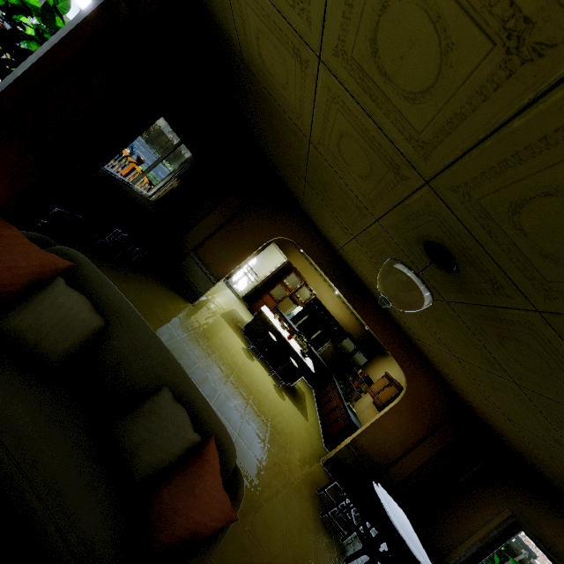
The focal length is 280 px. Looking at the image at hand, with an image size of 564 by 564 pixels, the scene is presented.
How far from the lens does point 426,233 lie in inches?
82.4

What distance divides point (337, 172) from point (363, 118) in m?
0.92

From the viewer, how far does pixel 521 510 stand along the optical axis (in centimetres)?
435

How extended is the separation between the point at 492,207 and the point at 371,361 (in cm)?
924

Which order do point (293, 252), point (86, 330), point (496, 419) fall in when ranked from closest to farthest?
point (86, 330) → point (496, 419) → point (293, 252)

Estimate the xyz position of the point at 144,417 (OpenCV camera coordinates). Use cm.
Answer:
(-75, 74, 155)

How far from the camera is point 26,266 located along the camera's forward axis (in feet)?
4.88

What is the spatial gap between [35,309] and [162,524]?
1236 mm

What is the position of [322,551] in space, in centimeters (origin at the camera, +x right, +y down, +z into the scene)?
(48, 326, 341)

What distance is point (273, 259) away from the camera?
32.0 feet

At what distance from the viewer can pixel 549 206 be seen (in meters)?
1.15

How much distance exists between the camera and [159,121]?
3784 centimetres

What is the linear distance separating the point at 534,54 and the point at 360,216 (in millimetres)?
2118

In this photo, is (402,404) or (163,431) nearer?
(163,431)

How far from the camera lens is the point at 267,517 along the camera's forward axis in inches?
118

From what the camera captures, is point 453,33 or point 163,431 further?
point 163,431

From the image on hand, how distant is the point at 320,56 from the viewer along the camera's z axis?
1728 mm

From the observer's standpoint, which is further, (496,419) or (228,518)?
(496,419)

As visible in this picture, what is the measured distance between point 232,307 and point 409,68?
749 centimetres

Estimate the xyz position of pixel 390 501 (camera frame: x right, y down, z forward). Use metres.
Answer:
(1.82, 3.67, 4.70)

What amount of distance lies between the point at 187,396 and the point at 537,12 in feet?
7.07

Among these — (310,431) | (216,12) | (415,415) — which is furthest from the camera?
(310,431)

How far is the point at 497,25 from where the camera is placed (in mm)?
880
